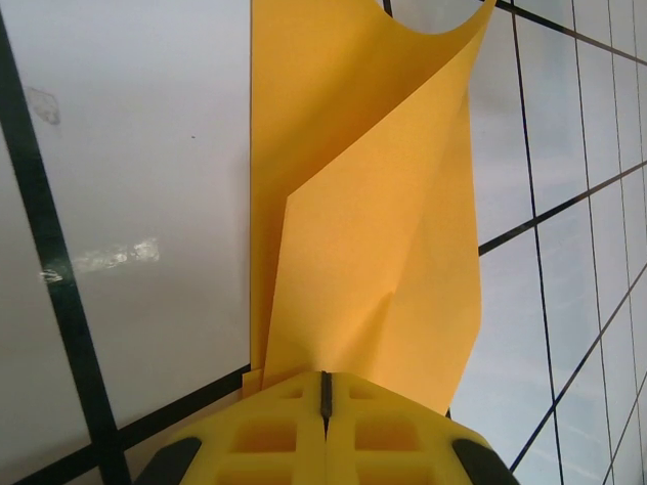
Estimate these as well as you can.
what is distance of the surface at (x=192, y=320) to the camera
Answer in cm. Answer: The camera is 7.8 cm from the surface at (x=192, y=320).
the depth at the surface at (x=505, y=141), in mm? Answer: About 178 mm from the camera.
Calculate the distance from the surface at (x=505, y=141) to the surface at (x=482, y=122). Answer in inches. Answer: roughly 0.9 in
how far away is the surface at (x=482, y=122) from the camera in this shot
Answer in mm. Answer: Somewhere near 164 mm.
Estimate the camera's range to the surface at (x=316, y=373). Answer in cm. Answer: About 8.9 cm.
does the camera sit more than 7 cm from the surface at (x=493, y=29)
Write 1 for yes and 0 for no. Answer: 1
